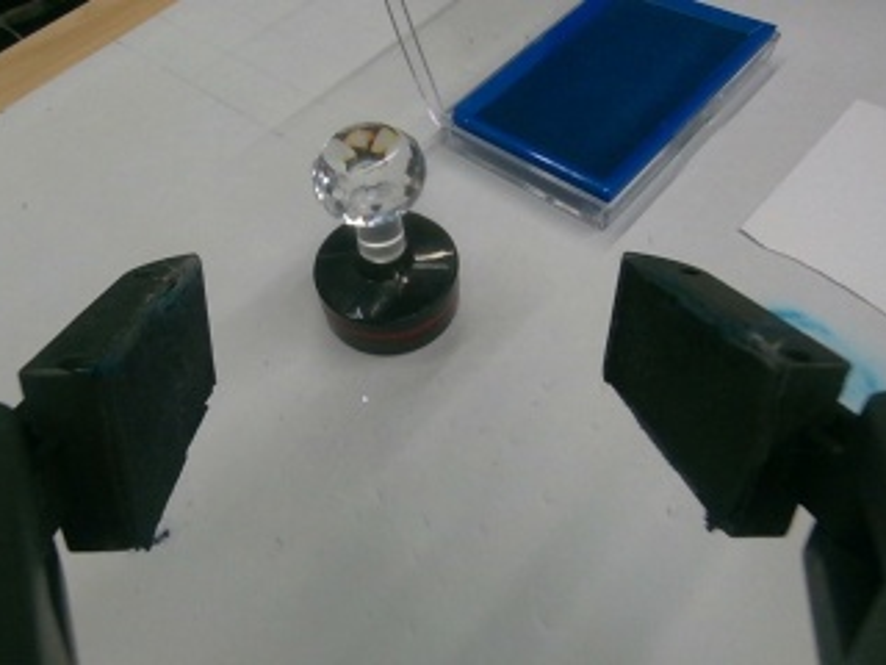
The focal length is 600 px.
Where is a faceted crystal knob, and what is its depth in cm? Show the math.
Position in the image: (369, 164)
Edges: (314, 174), (410, 202)
Size in pixels = √((410 − 314)² + (202 − 174)²) = 100 px
Real size ≈ 2.9 cm
Distance from the camera = focal length × real size / size in pixels = 600 × 2.9 / 100 = 17.4 cm
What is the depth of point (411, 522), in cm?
18.9
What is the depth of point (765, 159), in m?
0.25
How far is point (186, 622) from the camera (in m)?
0.18
